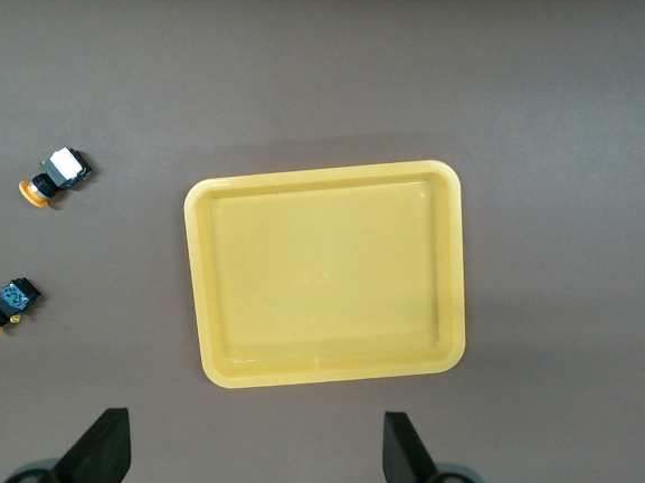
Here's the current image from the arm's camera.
Operator: How far ahead, along the approach direction, is the yellow tray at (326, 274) from the gripper fingers? Roughly is fine.
Robot: 0.40 m
Operator: Which way, and how far, should the hand shift sideways to be centered on the yellow tray? Roughly is fine.
Robot: Right by 0.06 m
